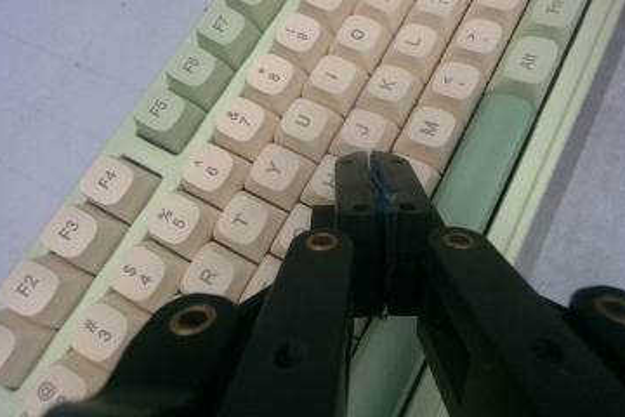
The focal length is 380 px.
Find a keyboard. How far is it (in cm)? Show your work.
Location: (299, 82)
Opposite edges: (41, 236), (603, 52)
Span in the image = √((603 − 41)² + (236 − 52)²) = 591 px
Actual span ≈ 19.2 cm
Distance = focal length × actual span / span in the image = 380 × 19.2 / 591 = 12.3 cm
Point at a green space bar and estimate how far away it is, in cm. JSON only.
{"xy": [388, 358], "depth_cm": 9.9}
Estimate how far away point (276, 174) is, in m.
0.12
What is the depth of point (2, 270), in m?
0.16
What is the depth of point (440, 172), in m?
0.12
